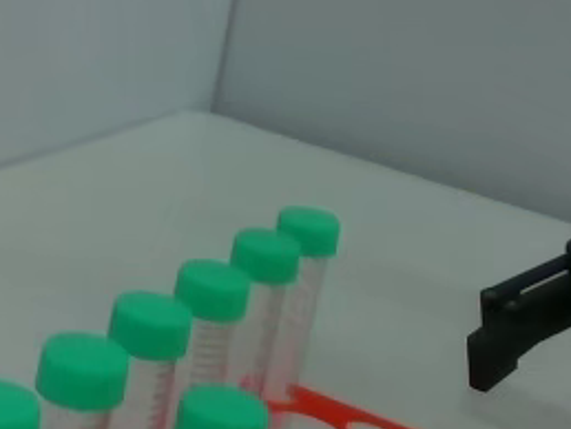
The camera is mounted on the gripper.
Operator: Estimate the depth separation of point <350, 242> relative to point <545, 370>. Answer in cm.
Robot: 12.2 centimeters
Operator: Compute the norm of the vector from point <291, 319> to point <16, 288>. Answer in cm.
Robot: 23.7 centimeters
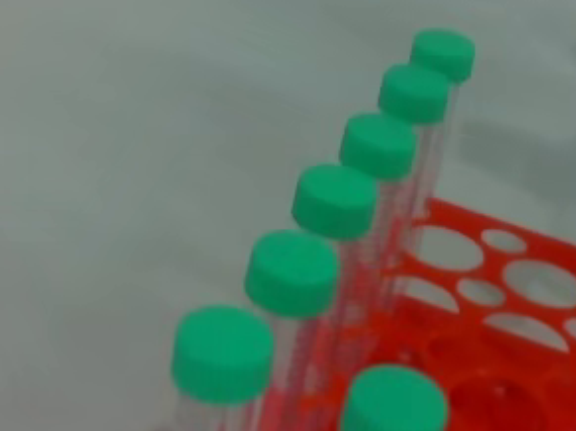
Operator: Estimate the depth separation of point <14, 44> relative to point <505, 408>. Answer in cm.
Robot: 25.4 centimeters
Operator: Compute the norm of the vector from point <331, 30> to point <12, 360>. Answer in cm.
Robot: 33.6 centimeters
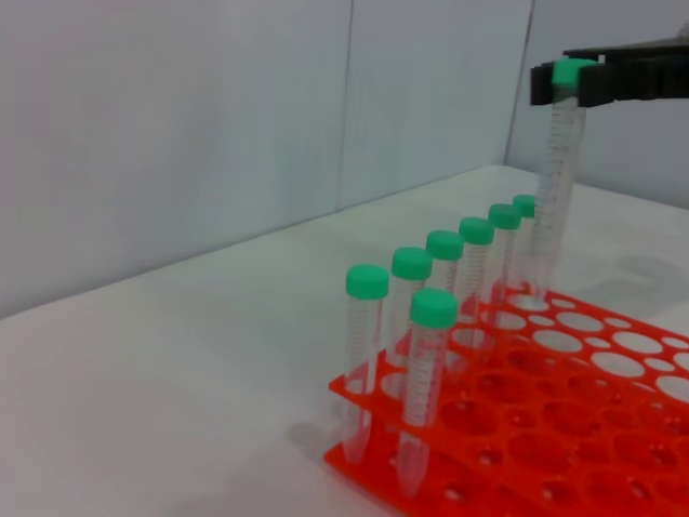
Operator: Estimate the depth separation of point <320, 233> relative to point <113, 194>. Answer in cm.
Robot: 16.5 centimeters
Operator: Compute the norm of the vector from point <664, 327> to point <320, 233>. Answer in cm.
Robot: 33.2 centimeters
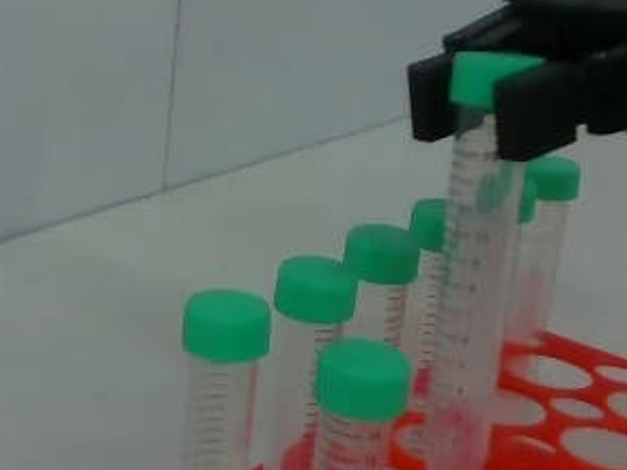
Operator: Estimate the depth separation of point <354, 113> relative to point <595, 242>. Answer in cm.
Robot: 13.9 centimeters
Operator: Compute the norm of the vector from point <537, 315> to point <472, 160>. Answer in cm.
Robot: 15.1 centimeters
